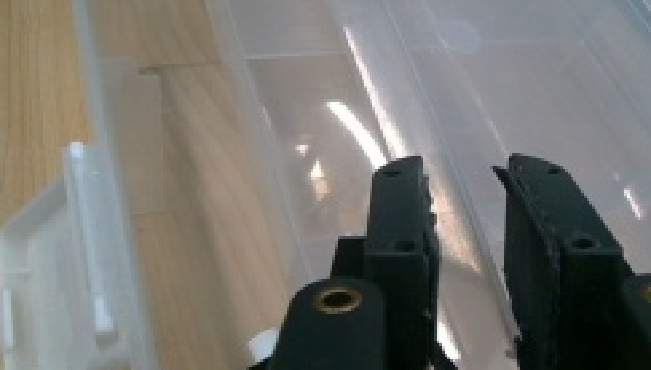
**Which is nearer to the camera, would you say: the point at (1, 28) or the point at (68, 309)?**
the point at (68, 309)

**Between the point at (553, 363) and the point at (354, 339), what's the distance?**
roughly 2.8 centimeters

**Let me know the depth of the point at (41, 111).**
roughly 31.2 centimeters

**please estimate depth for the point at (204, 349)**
roughly 25.9 centimeters

